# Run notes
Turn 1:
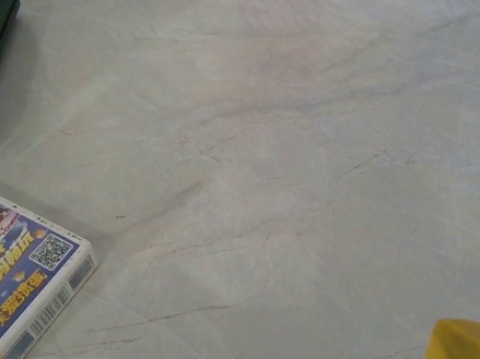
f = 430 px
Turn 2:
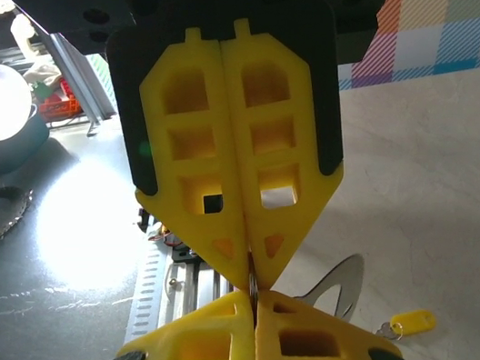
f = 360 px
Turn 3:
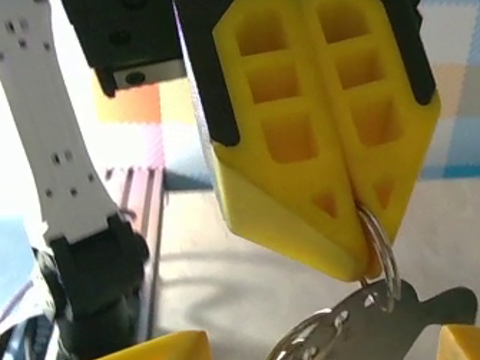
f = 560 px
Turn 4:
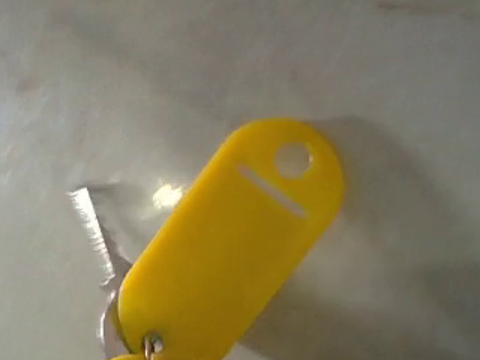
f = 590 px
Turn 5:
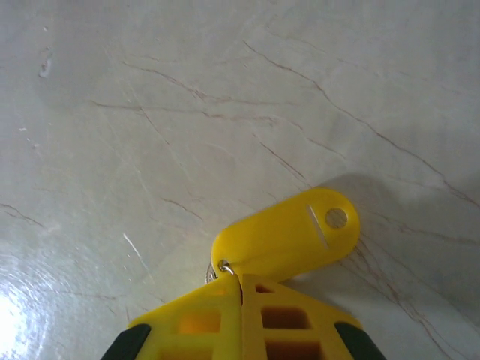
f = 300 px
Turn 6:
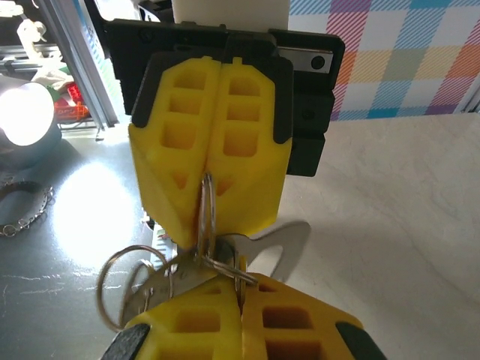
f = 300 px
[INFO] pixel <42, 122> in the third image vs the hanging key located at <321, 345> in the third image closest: hanging key located at <321, 345> in the third image
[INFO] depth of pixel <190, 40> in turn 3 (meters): 0.118
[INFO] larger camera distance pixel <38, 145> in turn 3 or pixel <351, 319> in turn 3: pixel <38, 145> in turn 3
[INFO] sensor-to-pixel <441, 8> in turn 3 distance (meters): 0.728
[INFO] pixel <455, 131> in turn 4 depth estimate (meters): 0.091
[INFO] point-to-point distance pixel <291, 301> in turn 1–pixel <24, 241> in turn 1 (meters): 0.117
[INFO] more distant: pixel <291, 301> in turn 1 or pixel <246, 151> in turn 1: pixel <246, 151> in turn 1
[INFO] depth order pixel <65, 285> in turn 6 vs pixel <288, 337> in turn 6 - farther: pixel <65, 285> in turn 6
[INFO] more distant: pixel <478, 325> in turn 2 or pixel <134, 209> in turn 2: pixel <134, 209> in turn 2
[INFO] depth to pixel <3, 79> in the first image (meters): 0.290
